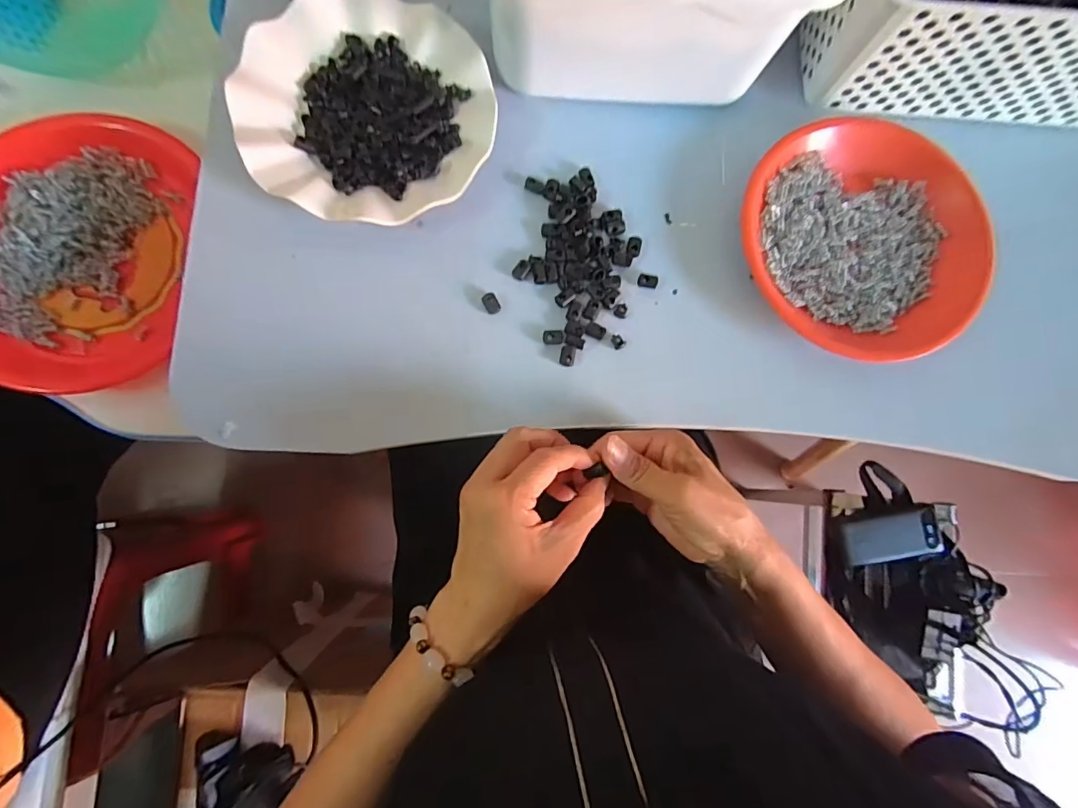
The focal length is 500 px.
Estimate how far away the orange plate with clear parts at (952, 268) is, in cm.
39.9
